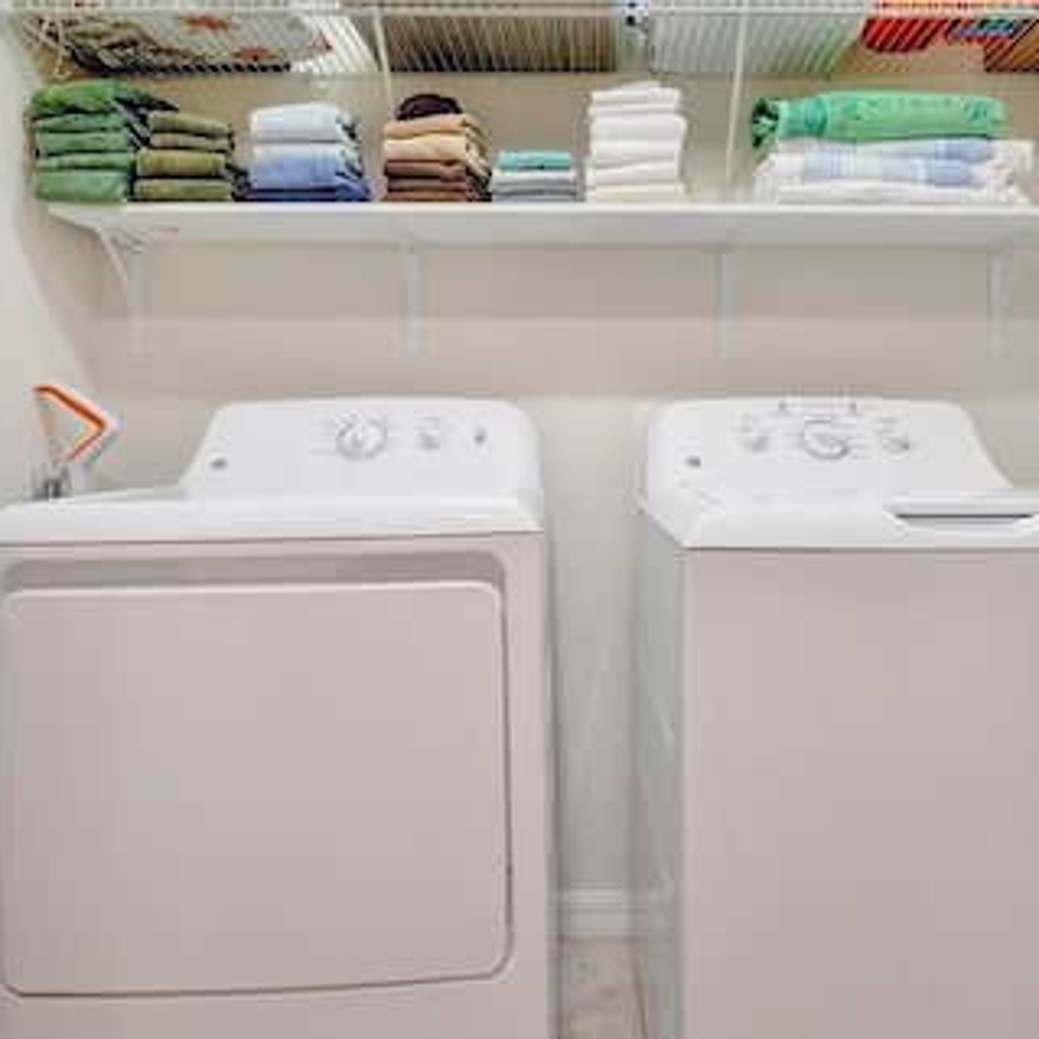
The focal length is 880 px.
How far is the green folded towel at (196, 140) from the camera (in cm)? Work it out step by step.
Edge pixels: (147, 141), (234, 142)
Actual size ≈ 16.9 cm
Size in the image = √((234 - 147)² + (142 - 141)²) = 87 px
Depth = focal length × actual size / size in the image = 880 × 16.9 / 87 = 170.9 cm
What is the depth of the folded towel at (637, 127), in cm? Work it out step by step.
Edge pixels: (588, 128), (687, 126)
Actual size ≈ 19.6 cm
Size in the image = √((687 - 588)² + (128 - 126)²) = 99 px
Depth = focal length × actual size / size in the image = 880 × 19.6 / 99 = 174.2 cm
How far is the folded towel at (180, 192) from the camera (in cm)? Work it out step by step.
Edge pixels: (132, 190), (238, 190)
Actual size ≈ 20.4 cm
Size in the image = 238 - 132 = 106 px
Depth = focal length × actual size / size in the image = 880 × 20.4 / 106 = 169.4 cm
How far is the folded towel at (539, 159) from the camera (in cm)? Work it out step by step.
Edge pixels: (494, 161), (574, 160)
Actual size ≈ 15.8 cm
Size in the image = √((574 - 494)² + (161 - 160)²) = 80 px
Depth = focal length × actual size / size in the image = 880 × 15.8 / 80 = 173.8 cm
